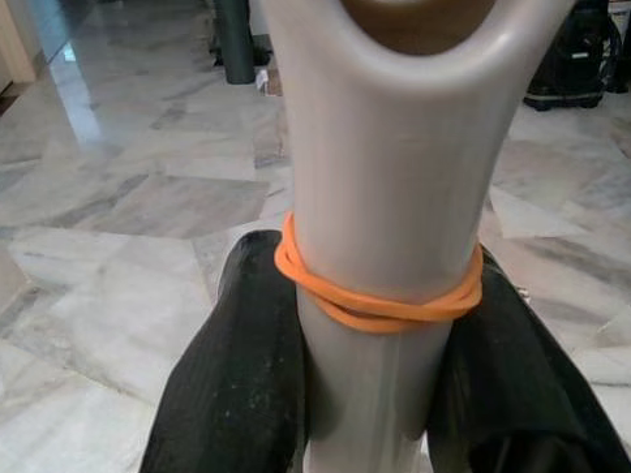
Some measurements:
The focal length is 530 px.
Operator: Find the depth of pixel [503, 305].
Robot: 7.5 centimeters
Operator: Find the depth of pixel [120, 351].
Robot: 110.1 centimeters
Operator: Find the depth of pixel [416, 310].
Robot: 6.0 centimeters
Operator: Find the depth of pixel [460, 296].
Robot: 6.4 centimeters
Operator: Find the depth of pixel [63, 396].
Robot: 102.0 centimeters
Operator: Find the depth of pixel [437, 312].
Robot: 6.1 centimeters
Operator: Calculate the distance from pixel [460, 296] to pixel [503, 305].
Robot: 1.4 centimeters
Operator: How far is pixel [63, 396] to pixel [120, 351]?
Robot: 13.3 centimeters
